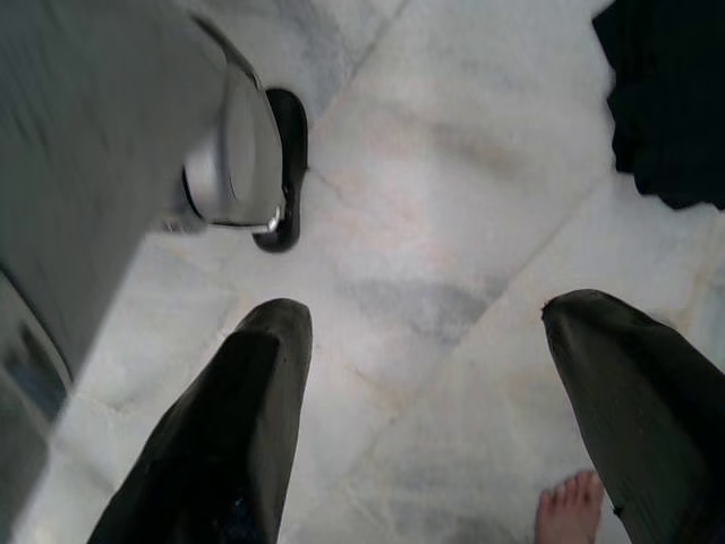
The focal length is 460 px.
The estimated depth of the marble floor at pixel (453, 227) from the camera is fifty-eight centimetres.
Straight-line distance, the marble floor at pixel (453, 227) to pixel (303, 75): twenty-six centimetres.
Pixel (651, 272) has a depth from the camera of sixty-two centimetres.
